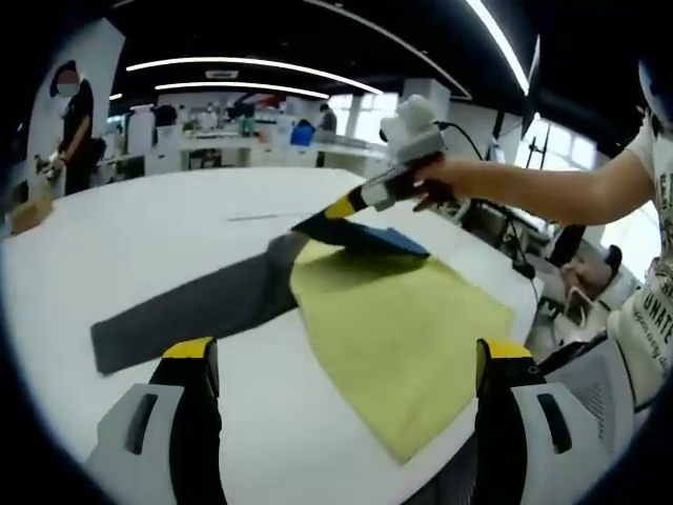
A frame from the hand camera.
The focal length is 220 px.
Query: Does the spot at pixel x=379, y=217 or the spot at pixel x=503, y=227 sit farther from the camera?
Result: The spot at pixel x=503, y=227
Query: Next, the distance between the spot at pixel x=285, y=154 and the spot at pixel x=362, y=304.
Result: 2.342m
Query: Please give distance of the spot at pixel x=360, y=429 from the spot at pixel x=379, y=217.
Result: 0.575m
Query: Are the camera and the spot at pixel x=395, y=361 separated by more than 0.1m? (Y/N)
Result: Y
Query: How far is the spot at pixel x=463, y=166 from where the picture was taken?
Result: 0.231m
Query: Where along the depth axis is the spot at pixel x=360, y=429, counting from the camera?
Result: 0.157m
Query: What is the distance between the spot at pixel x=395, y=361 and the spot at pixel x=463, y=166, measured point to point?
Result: 0.247m
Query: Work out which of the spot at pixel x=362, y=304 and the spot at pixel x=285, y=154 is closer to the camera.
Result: The spot at pixel x=362, y=304
